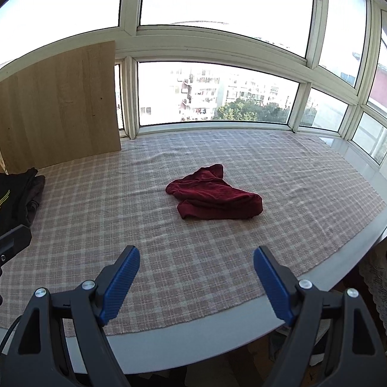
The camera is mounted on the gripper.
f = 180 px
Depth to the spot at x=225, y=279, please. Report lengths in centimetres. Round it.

33 cm.

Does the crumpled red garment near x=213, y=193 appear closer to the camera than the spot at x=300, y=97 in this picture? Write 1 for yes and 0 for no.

1

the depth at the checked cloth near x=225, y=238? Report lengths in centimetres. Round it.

40 cm.

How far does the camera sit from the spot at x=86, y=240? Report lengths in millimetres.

360 mm.

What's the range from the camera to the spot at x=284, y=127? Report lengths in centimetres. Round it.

94 cm.

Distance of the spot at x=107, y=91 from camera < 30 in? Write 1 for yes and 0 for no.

1

